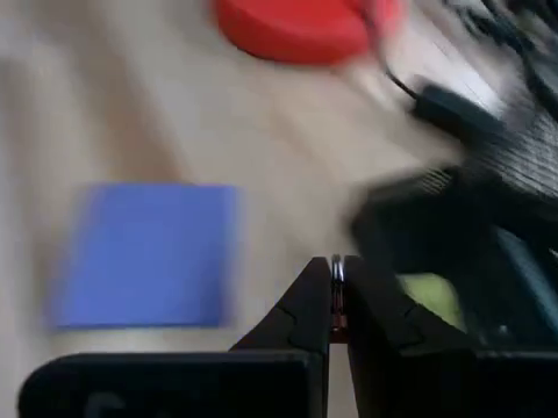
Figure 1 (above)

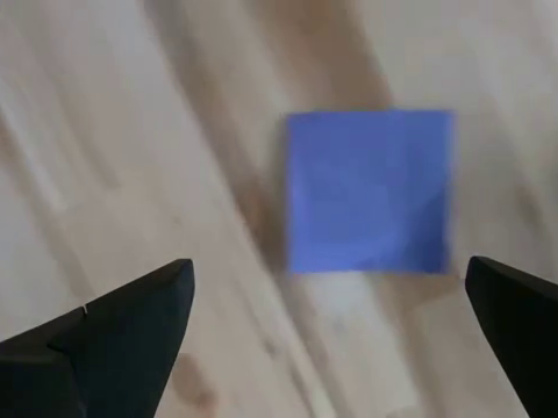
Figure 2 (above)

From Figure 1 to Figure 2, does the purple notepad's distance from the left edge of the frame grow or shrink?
Grow.

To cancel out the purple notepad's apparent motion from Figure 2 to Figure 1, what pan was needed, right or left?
Left.

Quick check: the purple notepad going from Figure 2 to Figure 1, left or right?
Left.

